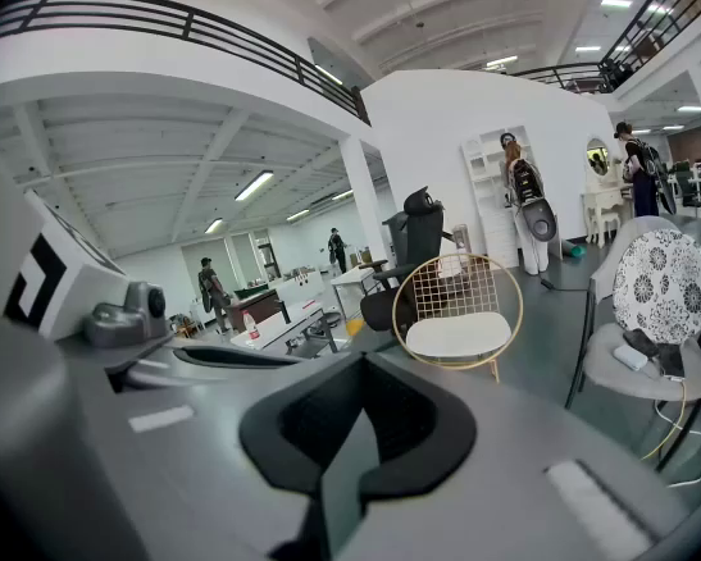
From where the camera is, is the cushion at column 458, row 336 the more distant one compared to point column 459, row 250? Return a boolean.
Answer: false
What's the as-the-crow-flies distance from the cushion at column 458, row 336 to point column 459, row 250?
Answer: 1.94 m
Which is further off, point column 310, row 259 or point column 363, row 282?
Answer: point column 310, row 259
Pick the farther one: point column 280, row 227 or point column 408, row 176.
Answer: point column 280, row 227
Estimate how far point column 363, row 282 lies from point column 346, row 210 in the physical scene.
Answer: 3.13 m
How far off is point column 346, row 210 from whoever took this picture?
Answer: 4.70 m
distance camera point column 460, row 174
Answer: 2.36 m
